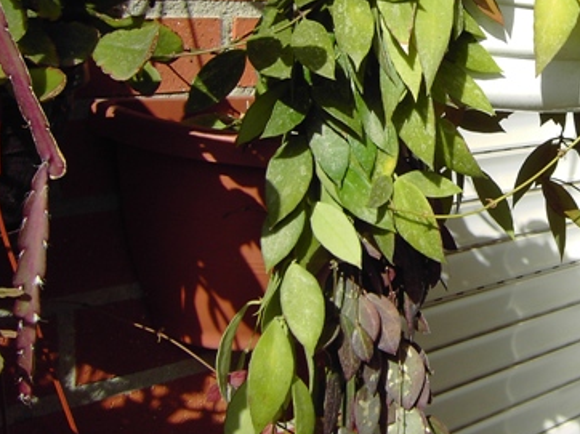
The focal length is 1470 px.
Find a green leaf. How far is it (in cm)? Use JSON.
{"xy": [555, 7], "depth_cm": 93.0}
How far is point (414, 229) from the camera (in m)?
0.947
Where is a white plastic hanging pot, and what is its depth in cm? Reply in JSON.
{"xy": [518, 44], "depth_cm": 96.6}
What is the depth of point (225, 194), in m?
1.018
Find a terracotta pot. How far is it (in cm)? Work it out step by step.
Position in the image: (186, 217)
Endpoints: (151, 98), (241, 345)
Size in pixels = √((241 - 151)² + (345 - 98)²) = 263 px
True size ≈ 18.5 cm
Depth = focal length × true size / size in pixels = 1470 × 18.5 / 263 = 103.4 cm
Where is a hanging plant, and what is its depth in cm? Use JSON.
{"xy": [420, 95], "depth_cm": 93.7}
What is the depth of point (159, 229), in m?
1.047
